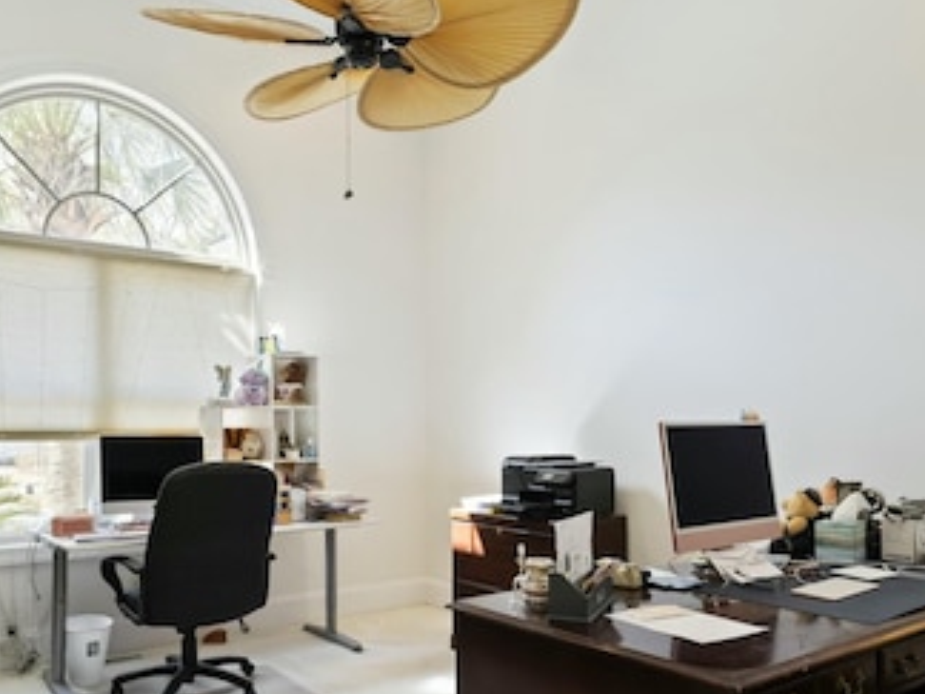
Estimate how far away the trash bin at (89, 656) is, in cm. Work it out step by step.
Edges: (89, 613), (88, 689)
Actual span ≈ 35.1 cm
Apparent span = √((89 - 88)² + (689 - 613)²) = 76 px
Focal length ≈ 790 px
Depth = focal length × actual span / apparent span = 790 × 35.1 / 76 = 364.9 cm
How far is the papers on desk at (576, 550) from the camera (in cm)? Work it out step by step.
Edges: (571, 516), (576, 581)
Actual span ≈ 15.9 cm
Apparent span = √((576 - 571)² + (581 - 516)²) = 65 px
Depth = focal length × actual span / apparent span = 790 × 15.9 / 65 = 193.2 cm
